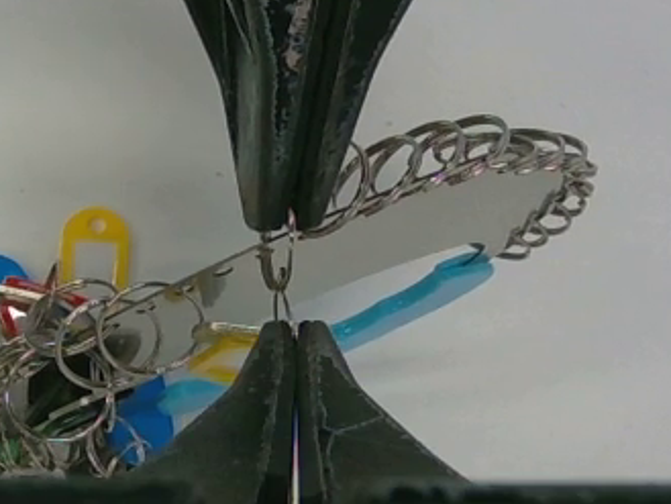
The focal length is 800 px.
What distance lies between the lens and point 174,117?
0.942 feet

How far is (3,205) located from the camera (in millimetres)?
254

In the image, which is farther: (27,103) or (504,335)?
(504,335)

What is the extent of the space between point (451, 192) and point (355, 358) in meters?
0.135

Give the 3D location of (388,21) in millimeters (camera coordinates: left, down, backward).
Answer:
(-8, -34, -117)

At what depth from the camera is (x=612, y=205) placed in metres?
0.380

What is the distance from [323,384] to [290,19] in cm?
5.1

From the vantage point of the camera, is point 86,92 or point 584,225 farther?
point 584,225

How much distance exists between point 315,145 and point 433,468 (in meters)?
0.064

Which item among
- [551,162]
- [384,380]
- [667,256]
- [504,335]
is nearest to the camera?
[551,162]

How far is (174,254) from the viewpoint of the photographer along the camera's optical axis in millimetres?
276

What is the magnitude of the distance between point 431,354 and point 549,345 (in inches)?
2.39

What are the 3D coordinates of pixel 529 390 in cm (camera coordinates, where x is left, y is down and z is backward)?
(-8.0, 5.8, -33.5)

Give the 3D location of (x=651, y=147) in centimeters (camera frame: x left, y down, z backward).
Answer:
(-15.7, -5.2, -40.1)

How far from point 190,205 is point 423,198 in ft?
0.429

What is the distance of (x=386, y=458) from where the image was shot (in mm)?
83

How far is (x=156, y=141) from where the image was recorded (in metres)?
0.282

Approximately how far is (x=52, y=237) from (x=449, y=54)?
0.626 ft

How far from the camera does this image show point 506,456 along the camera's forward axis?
322 mm

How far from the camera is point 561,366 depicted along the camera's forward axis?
1.133ft

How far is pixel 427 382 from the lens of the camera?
312 mm

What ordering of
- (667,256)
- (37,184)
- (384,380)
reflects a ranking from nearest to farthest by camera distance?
1. (37,184)
2. (384,380)
3. (667,256)

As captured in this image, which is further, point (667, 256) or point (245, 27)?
point (667, 256)
